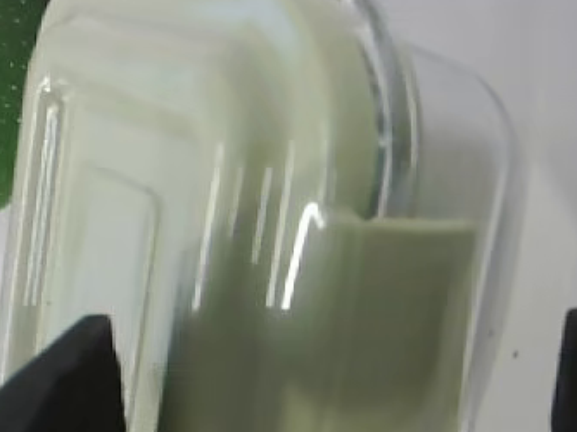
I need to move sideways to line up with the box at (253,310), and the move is 1.0 cm left.
